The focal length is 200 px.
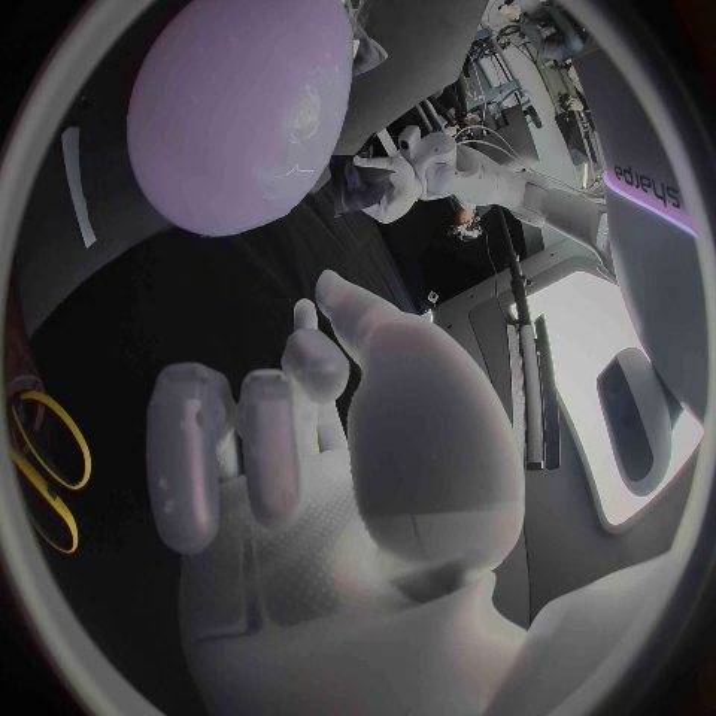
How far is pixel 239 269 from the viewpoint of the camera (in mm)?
646

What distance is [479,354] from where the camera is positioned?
1831 millimetres

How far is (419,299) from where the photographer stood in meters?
2.762

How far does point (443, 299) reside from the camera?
2.707 metres

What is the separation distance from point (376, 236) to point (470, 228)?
1035 mm

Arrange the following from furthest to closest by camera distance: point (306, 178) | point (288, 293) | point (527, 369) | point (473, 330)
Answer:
point (473, 330), point (288, 293), point (527, 369), point (306, 178)

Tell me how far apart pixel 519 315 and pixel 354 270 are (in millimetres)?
1093

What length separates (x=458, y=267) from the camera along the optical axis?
245.8cm

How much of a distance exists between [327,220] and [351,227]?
1.235ft

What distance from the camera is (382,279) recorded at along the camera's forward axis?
6.125ft

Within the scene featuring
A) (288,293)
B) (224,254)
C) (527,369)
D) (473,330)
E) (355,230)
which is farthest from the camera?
(473,330)

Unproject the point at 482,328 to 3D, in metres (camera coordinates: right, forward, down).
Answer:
(1.482, 1.995, -0.256)

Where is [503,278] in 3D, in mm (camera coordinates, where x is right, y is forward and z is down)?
(2049, 2189, -856)

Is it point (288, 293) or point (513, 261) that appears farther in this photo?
point (288, 293)

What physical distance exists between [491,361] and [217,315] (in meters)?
2.127

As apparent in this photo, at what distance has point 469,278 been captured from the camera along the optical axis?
2.483 m

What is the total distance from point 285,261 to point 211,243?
350mm

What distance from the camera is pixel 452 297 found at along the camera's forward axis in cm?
266.1

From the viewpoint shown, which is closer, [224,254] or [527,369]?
[527,369]

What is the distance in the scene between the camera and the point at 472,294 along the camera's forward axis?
2423mm

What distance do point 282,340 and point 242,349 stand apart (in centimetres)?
17.1

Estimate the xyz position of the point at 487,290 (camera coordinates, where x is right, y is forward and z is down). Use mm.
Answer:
(1801, 2273, -716)

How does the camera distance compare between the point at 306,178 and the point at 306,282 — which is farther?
the point at 306,282
